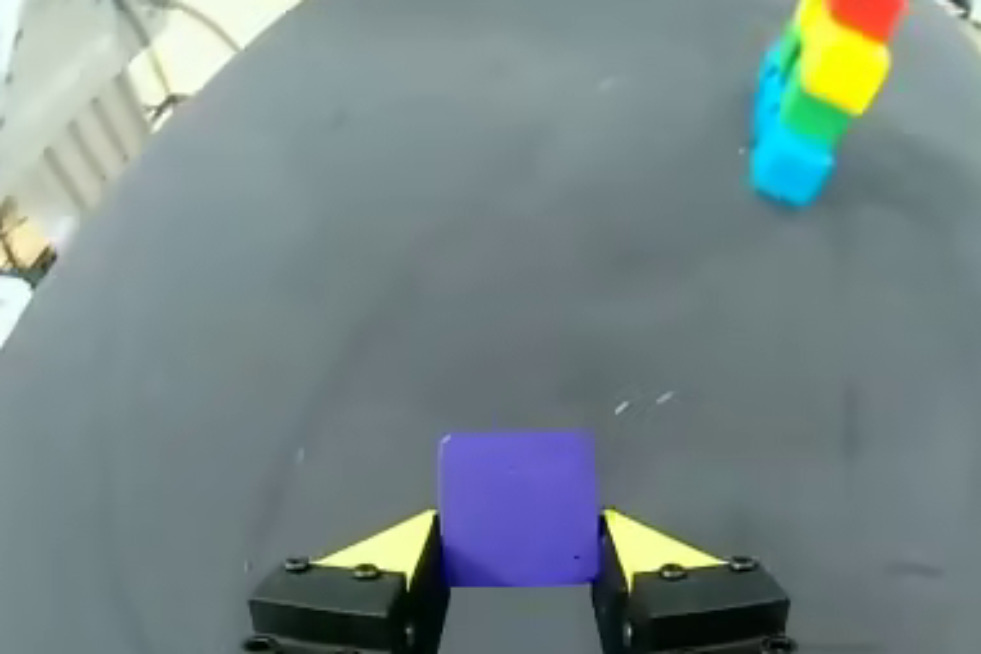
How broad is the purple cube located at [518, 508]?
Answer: 29mm
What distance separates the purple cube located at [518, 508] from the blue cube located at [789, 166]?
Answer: 217mm
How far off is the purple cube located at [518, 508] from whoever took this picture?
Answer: 93mm
